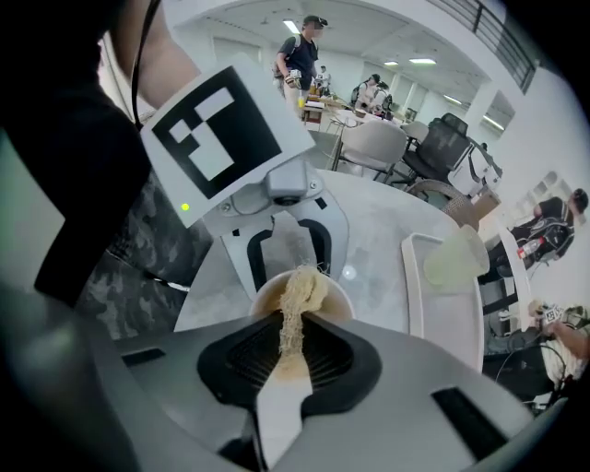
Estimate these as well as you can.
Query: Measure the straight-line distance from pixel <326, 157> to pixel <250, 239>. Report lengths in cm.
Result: Just about 185.4 cm.
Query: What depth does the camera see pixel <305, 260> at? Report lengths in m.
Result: It's roughly 0.211 m from the lens.
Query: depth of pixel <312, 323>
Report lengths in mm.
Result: Around 70 mm.
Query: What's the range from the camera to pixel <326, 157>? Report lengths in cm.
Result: The depth is 159.1 cm.
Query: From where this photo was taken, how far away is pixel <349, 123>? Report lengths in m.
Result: Looks like 1.103 m.
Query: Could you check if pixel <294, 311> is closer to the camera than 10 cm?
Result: yes
